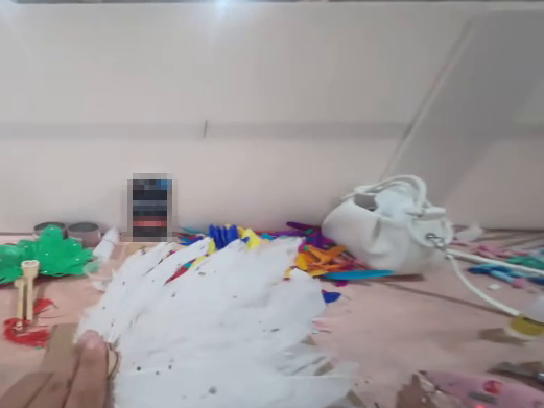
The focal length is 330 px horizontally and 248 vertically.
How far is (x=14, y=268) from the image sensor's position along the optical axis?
41.4cm

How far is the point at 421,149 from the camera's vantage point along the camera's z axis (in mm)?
800

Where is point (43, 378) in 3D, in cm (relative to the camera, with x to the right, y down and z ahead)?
(-12.1, 13.1, 14.3)

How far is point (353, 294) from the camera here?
0.575m

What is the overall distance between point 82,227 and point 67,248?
0.316 feet

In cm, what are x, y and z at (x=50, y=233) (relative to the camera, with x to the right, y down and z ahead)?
(-40.1, 6.4, 53.6)

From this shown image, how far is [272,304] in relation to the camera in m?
0.166

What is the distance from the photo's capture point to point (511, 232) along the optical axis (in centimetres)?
102.4

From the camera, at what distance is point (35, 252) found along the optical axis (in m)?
0.462

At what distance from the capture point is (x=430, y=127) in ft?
2.560

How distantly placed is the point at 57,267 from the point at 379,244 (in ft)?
1.748

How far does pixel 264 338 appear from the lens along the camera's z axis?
0.507ft

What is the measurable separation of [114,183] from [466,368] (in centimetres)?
71.8

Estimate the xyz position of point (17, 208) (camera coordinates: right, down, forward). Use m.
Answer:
(-0.539, -0.001, 0.605)

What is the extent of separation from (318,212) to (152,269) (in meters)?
0.670

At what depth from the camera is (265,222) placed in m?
0.789
